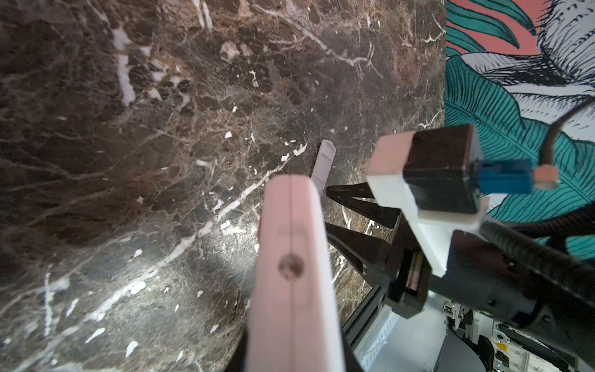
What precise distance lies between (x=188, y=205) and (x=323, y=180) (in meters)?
0.15

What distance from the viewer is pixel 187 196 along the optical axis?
5.81 inches

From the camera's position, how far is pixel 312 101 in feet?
0.73

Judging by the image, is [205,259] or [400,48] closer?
[205,259]

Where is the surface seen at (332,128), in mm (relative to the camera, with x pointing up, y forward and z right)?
(57, 250, 49)

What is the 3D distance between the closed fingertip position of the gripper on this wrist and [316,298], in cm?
4.5

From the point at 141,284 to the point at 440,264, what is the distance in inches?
7.48

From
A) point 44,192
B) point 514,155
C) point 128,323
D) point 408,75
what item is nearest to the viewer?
point 44,192

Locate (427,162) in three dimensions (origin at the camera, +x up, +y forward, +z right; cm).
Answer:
(0.7, 9.3, 6.1)

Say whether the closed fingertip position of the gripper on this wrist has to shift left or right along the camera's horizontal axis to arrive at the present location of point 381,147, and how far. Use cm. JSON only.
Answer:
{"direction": "right", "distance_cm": 5.1}

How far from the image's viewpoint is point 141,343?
64 millimetres

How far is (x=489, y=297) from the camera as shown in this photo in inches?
5.42

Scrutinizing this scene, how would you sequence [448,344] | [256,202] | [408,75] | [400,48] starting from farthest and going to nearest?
[408,75] → [400,48] → [256,202] → [448,344]

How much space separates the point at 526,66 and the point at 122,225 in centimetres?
79.4

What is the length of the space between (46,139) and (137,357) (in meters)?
0.11

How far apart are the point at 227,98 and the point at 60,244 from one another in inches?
4.97

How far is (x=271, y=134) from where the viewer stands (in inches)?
7.56

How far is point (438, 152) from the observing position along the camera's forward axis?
0.09 metres

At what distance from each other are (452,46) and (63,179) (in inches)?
31.66

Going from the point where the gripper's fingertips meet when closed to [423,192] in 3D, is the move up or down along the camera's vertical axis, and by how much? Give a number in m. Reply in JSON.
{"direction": "up", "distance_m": 0.045}

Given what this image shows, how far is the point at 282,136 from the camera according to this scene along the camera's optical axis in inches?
7.90

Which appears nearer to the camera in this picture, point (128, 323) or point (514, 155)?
point (128, 323)

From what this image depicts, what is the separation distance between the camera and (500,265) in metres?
0.14

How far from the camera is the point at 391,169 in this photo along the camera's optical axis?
0.338 ft

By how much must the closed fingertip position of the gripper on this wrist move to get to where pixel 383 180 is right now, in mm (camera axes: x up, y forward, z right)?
(50, 13, 48)

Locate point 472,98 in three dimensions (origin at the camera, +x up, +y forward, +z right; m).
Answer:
(0.206, 0.571, 0.496)

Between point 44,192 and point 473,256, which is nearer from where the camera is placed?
point 44,192
